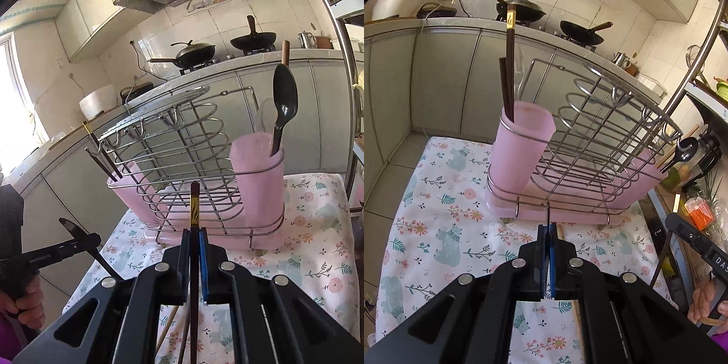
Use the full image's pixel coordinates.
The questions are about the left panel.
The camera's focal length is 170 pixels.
Q1. What distance separates the glossy black spoon at column 284, row 104 from the dark chopstick at column 194, row 213?
1: 26 cm
2: 12 cm
A1. 2

Q2. What's the distance between the spot at pixel column 279, row 282 and the floral cloth at column 322, row 224?
1: 3 cm
2: 12 cm
3: 6 cm
4: 23 cm
A2. 4

Q3. How far does the floral cloth at column 322, row 224 lie from the point of view of this shot?
1: 20 cm
2: 14 cm
A3. 1

Q4. Any idea how far the spot at pixel column 204, row 157 is from the spot at pixel column 303, row 144?
1: 125 cm
2: 246 cm
3: 64 cm
4: 483 cm
A4. 3

